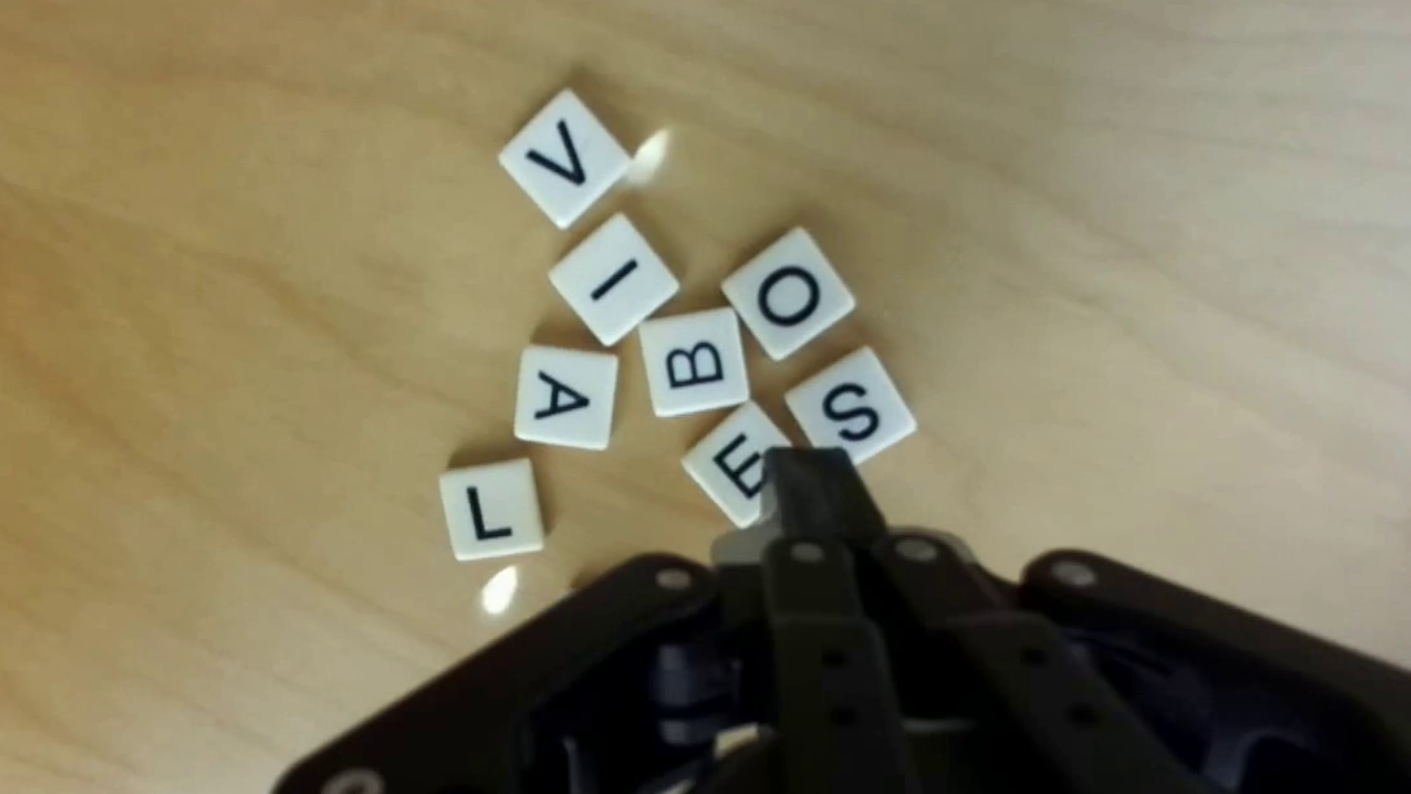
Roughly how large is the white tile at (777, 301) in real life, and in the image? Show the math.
Actual size ≈ 1.9 cm
Opposite edges: (746, 324), (830, 264)
Size in pixels = sqrt((830 - 746)^2 + (324 - 264)^2) = 103 px
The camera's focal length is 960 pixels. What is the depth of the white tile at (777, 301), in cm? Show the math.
Depth = focal length * actual size / size in pixels = 960 * 1.9 / 103 = 17.7 cm
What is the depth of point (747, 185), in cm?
18.0
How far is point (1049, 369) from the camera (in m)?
0.182
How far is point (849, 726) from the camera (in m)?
0.087
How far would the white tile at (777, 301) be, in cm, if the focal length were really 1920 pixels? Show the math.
Depth = focal length * actual size / size in pixels = 1920 * 1.9 / 103 = 35.4 cm
